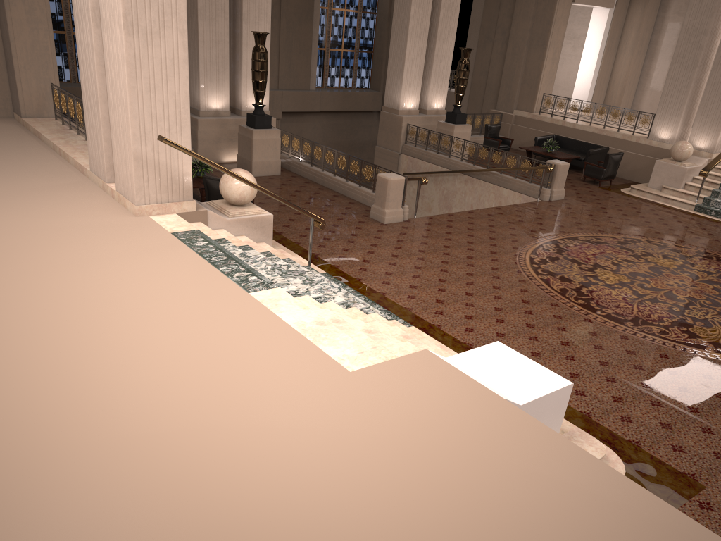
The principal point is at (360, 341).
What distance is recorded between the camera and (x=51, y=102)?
36.9 feet

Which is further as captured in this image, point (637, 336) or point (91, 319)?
point (637, 336)

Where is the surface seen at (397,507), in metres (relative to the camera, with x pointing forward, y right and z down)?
(3.34, 0.20, 0.89)

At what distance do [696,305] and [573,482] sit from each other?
6.70 meters

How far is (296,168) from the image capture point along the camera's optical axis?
1392 cm

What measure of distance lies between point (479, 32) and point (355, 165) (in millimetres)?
10990

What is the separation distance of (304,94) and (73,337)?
1952cm

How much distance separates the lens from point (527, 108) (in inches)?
764

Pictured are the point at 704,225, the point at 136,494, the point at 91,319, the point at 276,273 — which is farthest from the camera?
the point at 704,225

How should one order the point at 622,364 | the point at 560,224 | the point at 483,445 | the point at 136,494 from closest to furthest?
1. the point at 136,494
2. the point at 483,445
3. the point at 622,364
4. the point at 560,224

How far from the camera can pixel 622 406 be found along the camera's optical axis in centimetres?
637

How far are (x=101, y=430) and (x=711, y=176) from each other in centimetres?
1582

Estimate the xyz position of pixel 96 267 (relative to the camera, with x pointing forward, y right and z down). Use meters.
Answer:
(5.81, -2.47, -0.70)

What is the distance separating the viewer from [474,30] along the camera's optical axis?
2037 cm

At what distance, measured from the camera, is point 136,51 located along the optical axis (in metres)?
6.49

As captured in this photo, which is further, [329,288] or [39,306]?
[329,288]

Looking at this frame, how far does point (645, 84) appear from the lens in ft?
71.5

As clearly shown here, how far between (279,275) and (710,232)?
33.5 ft

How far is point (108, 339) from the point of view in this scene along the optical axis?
15.2 ft

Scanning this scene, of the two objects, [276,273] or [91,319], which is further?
[276,273]

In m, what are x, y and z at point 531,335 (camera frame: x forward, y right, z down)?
(7.65, 2.11, -0.07)

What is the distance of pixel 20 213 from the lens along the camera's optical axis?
22.8 feet

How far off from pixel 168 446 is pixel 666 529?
2828mm
